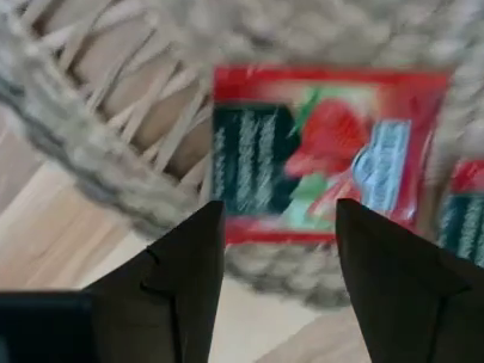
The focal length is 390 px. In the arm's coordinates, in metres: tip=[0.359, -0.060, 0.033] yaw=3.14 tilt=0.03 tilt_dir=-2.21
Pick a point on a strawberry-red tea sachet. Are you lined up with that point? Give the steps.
Strawberry-red tea sachet: pixel (323, 129)
Where the gripper would land: (274, 177)
Offset right in the image ≈ 0.017 m
Offset up in the image ≈ 0.018 m
Image right, in the arm's axes = (cos(yaw), sin(yaw)) = (cos(3.14), sin(3.14)) = (-1.000, 0.002)
Image up, in the arm's axes = (-sin(yaw), cos(yaw)) = (-0.002, -1.000)
Move = offset right × image right + offset up × image up = 0.017 × (-1.000, 0.002) + 0.018 × (-0.002, -1.000) = (-0.017, -0.018) m
Target = tip + move = (0.359, -0.060) + (-0.017, -0.018) = (0.342, -0.078) m
Distance to move = √((-0.017)² + (-0.018)²) = 0.025 m
Lined up (within 0.02 m)? 0.025 ≥ 0.02, so no
